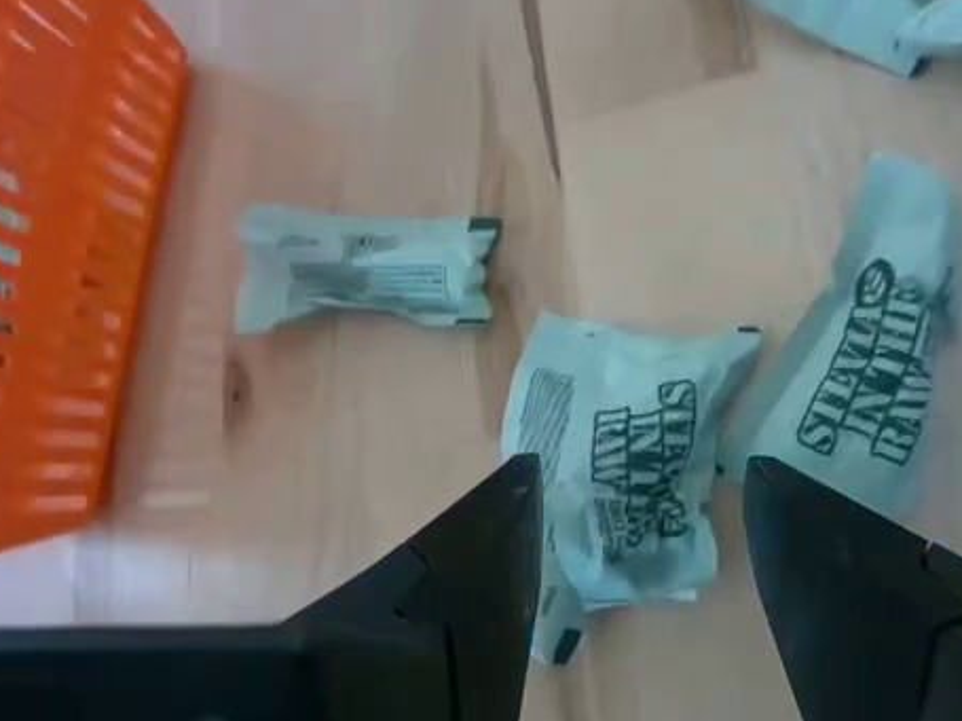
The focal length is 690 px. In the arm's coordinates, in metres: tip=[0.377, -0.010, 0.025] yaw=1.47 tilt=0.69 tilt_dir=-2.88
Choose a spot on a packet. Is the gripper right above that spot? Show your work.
Packet: pixel (396, 265)
Spot straight below the gripper: (656, 491)
Gap right in the image ≈ -0.052 m
Gap up in the image ≈ 0.047 m
Image right, in the arm's axes = (cos(yaw), sin(yaw)) = (cos(1.47), sin(1.47)) = (0.101, 0.995)
Image up, in the arm's axes = (-sin(yaw), cos(yaw)) = (-0.995, 0.101)
Move = gap right · image right + gap up · image up = -0.052 · (0.101, 0.995) + 0.047 · (-0.995, 0.101) = (-0.052, -0.047) m
Goal = tip + move = (0.377, -0.010) + (-0.052, -0.047) = (0.325, -0.057) m
Distance to move = √((-0.052)² + (-0.047)²) = 0.070 m
Lined up (within 0.02 m)? 0.070 ≥ 0.02, so no
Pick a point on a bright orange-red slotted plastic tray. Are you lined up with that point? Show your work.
Bright orange-red slotted plastic tray: pixel (43, 60)
Spot straight below the gripper: (656, 491)
Gap right in the image ≈ -0.115 m
Gap up in the image ≈ 0.085 m
Image right, in the arm's axes = (cos(yaw), sin(yaw)) = (cos(1.47), sin(1.47)) = (0.101, 0.995)
Image up, in the arm's axes = (-sin(yaw), cos(yaw)) = (-0.995, 0.101)
Move = gap right · image right + gap up · image up = -0.115 · (0.101, 0.995) + 0.085 · (-0.995, 0.101) = (-0.096, -0.106) m
Goal = tip + move = (0.377, -0.010) + (-0.096, -0.106) = (0.281, -0.116) m
Distance to move = √((-0.096)² + (-0.106)²) = 0.143 m
Lined up (within 0.02 m)? 0.143 ≥ 0.02, so no
